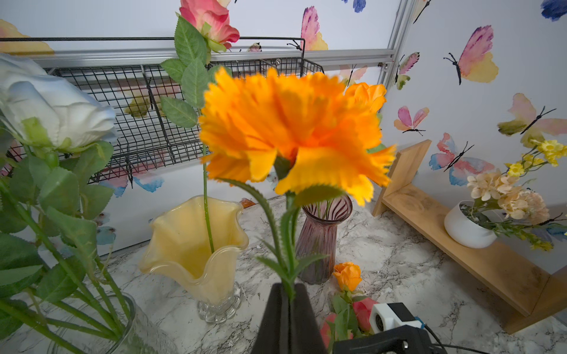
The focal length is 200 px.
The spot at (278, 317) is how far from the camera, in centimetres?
7.1 centimetres
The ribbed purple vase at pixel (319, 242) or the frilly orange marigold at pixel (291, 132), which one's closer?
The frilly orange marigold
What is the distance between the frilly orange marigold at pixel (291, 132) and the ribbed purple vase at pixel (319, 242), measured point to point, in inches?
13.9 inches
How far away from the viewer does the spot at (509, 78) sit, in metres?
0.472 metres
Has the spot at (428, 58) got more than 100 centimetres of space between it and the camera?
No
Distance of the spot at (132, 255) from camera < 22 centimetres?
No
